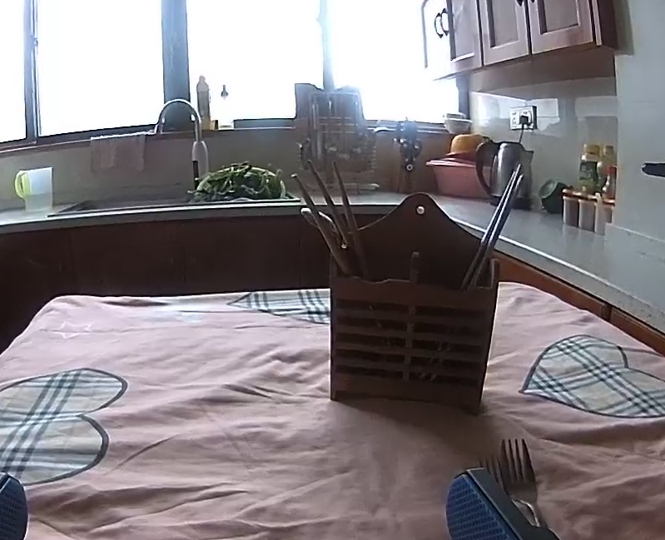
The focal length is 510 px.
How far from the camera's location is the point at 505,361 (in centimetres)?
55.3

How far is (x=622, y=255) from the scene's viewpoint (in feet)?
3.064

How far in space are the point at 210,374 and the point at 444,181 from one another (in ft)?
5.313

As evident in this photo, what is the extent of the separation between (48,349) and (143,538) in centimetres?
35.4

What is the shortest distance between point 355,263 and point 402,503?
228 millimetres

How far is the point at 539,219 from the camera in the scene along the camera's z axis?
140.2 cm

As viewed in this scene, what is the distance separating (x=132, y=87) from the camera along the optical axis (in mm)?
2033

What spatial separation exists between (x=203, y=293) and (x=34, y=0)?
1644 millimetres

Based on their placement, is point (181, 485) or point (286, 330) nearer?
point (181, 485)

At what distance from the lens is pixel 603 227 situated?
118.0 cm

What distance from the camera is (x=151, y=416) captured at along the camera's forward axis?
0.400 meters

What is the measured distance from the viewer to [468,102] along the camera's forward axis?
228.8 cm

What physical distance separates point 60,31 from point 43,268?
1.244 m

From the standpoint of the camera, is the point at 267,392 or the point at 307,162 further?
the point at 307,162

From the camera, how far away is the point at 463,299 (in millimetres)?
422

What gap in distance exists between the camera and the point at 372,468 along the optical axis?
0.354m

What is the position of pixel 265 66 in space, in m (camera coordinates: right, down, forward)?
(-0.259, -0.898, 2.121)

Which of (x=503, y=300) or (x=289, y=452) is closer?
(x=289, y=452)

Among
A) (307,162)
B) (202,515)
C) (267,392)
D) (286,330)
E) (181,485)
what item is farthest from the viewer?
(307,162)

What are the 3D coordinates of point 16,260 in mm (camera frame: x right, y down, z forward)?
(-967, -49, 1374)

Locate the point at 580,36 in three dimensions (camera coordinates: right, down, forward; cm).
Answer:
(62.3, -56.9, 105.3)

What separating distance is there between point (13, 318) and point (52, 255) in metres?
0.255

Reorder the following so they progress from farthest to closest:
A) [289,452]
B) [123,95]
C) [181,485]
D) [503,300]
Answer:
1. [123,95]
2. [503,300]
3. [289,452]
4. [181,485]
